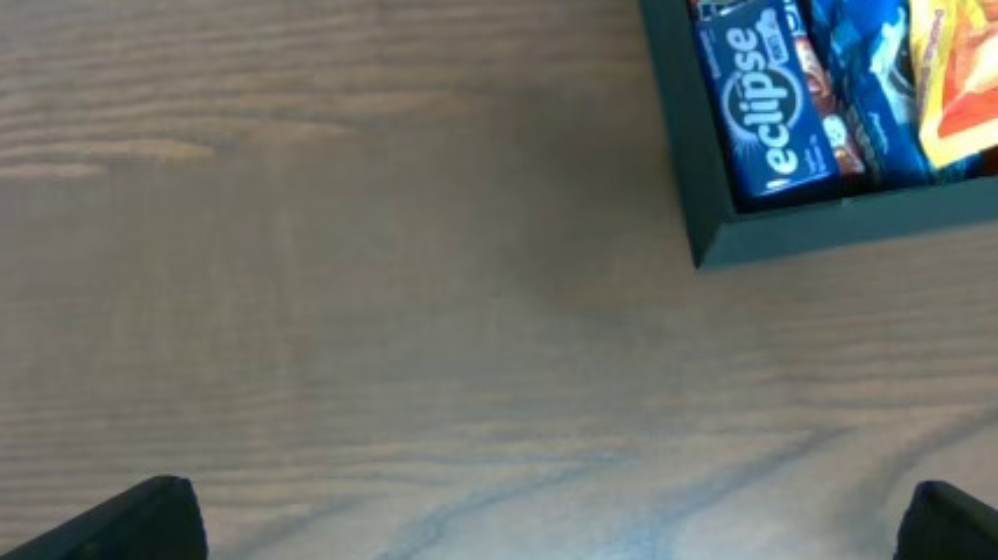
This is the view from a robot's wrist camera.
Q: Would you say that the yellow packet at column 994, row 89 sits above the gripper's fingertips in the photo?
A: Yes.
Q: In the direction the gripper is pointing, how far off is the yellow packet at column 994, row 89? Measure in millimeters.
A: Approximately 210 millimeters.
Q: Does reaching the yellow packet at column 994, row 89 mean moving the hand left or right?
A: Right, judging by the image.
